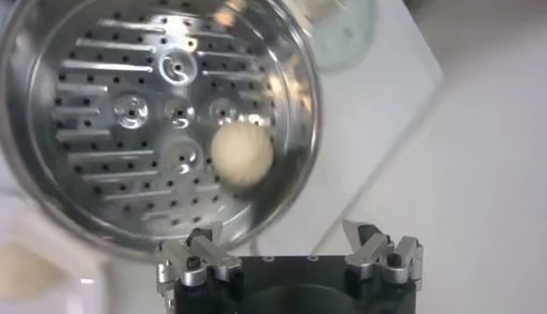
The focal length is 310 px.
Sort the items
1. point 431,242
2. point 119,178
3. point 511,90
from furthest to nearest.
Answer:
point 511,90, point 431,242, point 119,178

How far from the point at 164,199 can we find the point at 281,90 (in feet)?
0.63

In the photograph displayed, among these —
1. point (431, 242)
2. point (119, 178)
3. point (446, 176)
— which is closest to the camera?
point (119, 178)

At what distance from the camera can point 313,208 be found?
1.807 feet

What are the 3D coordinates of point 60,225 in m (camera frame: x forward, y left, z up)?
(0.251, 0.177, -0.057)

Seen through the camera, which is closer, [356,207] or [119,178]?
[119,178]

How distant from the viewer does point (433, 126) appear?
624mm

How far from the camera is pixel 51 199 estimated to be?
9.90 inches

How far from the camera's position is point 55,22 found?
0.29 m

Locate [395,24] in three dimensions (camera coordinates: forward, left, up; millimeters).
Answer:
(630, -251, 274)

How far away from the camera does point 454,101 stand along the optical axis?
0.65m

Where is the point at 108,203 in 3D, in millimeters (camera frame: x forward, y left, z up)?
(319, 174, -49)

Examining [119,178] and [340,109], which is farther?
[340,109]

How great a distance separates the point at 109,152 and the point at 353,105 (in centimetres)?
43.1

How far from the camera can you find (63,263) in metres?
0.26

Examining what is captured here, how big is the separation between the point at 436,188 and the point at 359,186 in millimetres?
137

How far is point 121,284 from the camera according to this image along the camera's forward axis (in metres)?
0.44

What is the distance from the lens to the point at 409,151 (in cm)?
60.6

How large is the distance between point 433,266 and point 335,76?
13.88 inches

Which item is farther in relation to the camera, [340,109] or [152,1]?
[340,109]

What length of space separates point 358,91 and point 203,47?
338 mm

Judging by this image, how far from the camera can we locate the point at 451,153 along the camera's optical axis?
530 mm

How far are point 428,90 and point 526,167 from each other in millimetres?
297
